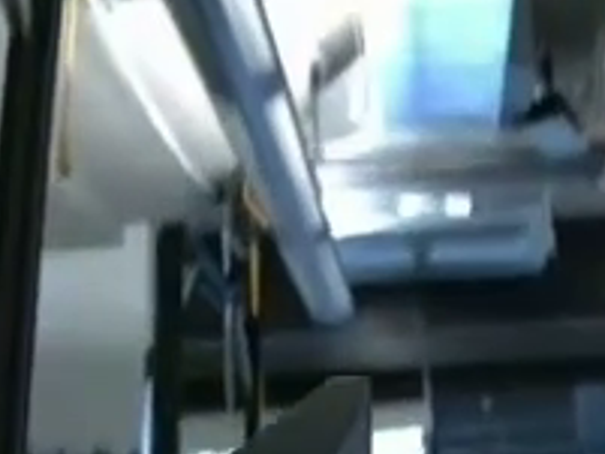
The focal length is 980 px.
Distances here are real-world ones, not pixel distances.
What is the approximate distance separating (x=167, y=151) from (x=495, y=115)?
121.1 cm

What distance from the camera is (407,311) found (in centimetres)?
448.5

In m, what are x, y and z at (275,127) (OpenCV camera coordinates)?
(-0.068, -0.300, 3.052)

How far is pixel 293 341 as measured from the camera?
177.80 inches

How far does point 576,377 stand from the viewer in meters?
4.183

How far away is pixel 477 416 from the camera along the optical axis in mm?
4221

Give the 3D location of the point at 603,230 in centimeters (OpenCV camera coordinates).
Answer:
(139.8, 1.2, 440.4)

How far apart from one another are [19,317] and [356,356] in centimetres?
372.9

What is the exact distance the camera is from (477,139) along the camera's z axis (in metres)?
3.525

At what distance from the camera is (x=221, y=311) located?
4.319m

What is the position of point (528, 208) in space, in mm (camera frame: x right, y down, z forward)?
(949, -76, 4022)

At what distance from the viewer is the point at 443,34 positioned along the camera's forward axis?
2.860m

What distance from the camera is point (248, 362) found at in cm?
433.5

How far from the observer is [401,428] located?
4272mm

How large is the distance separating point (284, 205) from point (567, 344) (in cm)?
157.1
